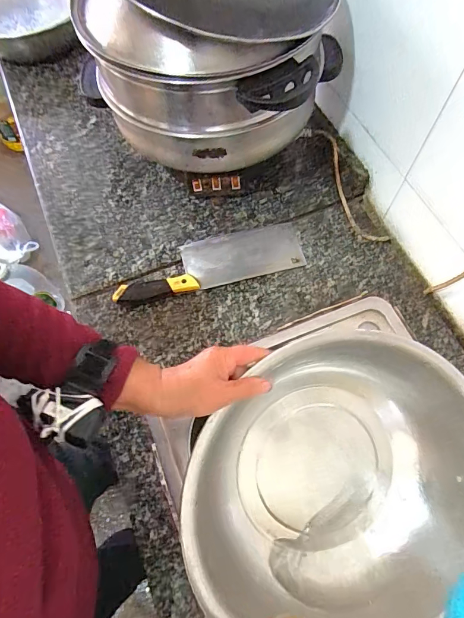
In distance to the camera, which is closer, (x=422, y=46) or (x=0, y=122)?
(x=422, y=46)

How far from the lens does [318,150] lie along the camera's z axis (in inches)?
27.79

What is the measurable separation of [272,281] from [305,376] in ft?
0.570

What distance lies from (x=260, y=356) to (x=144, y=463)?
225 mm

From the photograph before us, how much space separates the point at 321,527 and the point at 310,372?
223mm

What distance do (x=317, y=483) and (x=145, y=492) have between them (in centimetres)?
23.7

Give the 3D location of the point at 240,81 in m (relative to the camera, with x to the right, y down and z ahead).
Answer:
(0.010, -0.268, 0.461)

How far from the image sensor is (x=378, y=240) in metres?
0.645

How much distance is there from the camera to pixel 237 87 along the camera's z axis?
18.31 inches

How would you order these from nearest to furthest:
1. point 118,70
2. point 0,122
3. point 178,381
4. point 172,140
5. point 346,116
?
point 178,381
point 118,70
point 172,140
point 346,116
point 0,122

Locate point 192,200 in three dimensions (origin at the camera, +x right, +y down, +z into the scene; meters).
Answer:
(-0.070, -0.191, 0.686)

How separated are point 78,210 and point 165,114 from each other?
0.909 feet

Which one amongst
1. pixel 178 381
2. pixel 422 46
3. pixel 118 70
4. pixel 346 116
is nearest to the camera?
pixel 178 381

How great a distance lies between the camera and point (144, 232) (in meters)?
0.659

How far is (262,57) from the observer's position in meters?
0.455

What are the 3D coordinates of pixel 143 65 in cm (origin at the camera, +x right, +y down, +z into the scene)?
(-10.6, -29.2, 47.1)

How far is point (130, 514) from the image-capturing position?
477mm

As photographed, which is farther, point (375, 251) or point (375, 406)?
point (375, 251)

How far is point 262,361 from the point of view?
0.420 m

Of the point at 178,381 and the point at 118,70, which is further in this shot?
the point at 118,70

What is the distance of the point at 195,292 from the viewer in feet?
1.992

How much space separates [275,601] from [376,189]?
639 millimetres

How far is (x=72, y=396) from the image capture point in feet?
1.183
